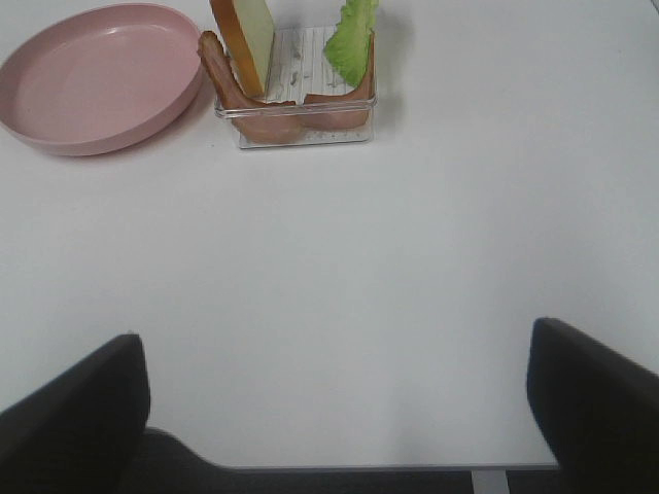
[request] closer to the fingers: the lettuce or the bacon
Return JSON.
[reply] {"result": "bacon"}
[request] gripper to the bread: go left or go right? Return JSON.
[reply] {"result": "left"}
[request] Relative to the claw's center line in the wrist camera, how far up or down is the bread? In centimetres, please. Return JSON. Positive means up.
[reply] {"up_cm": 6.6}
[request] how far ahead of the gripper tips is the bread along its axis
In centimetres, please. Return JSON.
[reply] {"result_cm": 34.4}
